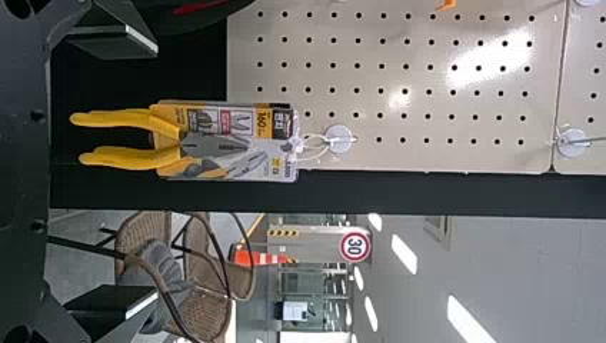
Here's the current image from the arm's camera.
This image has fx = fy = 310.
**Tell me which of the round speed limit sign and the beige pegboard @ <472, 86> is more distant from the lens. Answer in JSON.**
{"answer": "round speed limit sign"}

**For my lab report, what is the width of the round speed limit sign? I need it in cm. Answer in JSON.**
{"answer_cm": 48.9}

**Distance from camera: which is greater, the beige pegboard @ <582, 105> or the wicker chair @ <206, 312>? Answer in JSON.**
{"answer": "wicker chair"}

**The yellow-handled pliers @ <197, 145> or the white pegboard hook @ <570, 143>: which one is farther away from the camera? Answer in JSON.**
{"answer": "white pegboard hook"}

